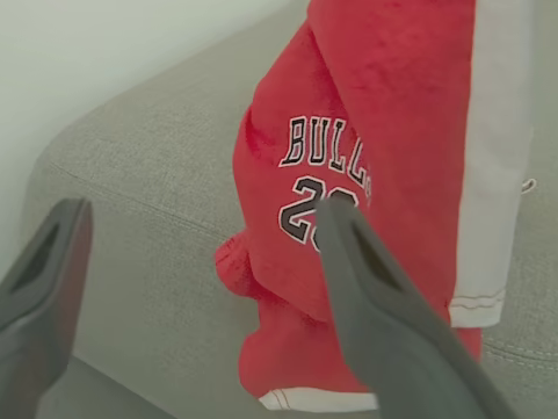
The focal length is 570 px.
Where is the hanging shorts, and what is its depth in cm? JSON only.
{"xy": [390, 82], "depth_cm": 23.5}
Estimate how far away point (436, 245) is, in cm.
25.0
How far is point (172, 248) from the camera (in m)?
0.458
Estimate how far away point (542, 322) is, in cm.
35.6
